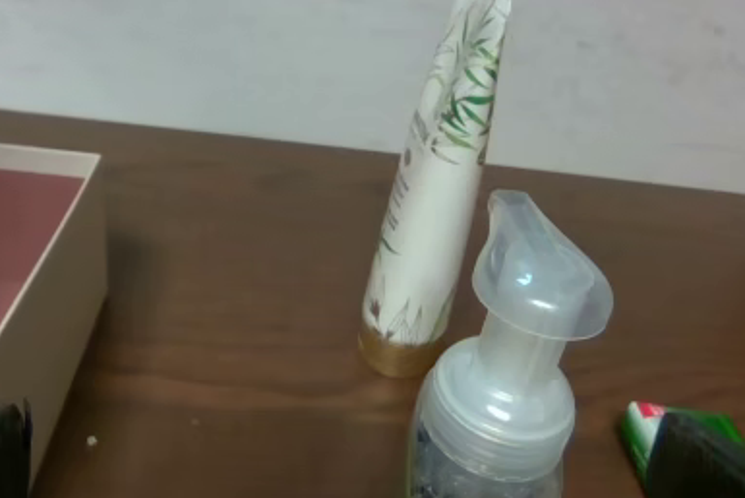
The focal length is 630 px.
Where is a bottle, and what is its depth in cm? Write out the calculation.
Location: (494, 405)
Edge pixels: (425, 379), (573, 418)
Size in the image = √((573 - 425)² + (418 - 379)²) = 153 px
Physical size ≈ 4.2 cm
Depth = focal length × physical size / size in the image = 630 × 4.2 / 153 = 17.3 cm
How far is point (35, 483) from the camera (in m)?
0.27
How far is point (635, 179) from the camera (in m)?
0.66
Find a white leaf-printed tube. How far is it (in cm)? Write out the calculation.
Location: (409, 297)
Edge pixels: (399, 166), (478, 185)
Size in the image = √((478 - 399)² + (185 - 166)²) = 81 px
Physical size ≈ 4.0 cm
Depth = focal length × physical size / size in the image = 630 × 4.0 / 81 = 31.1 cm
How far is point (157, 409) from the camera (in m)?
0.31
